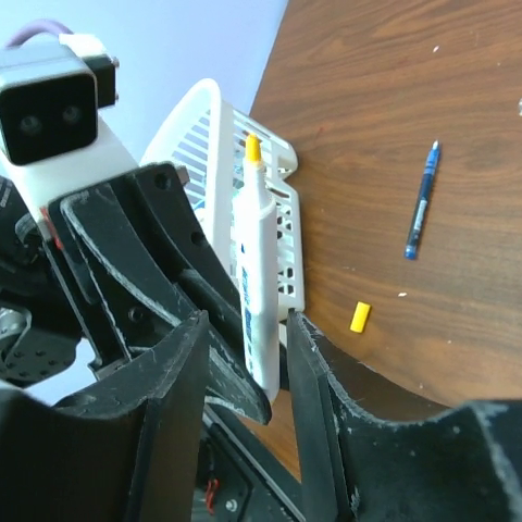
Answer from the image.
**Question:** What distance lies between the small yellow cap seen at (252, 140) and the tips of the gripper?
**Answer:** 6.2 cm

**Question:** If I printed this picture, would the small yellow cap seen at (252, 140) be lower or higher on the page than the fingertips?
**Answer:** higher

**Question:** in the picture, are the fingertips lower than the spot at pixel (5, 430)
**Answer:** no

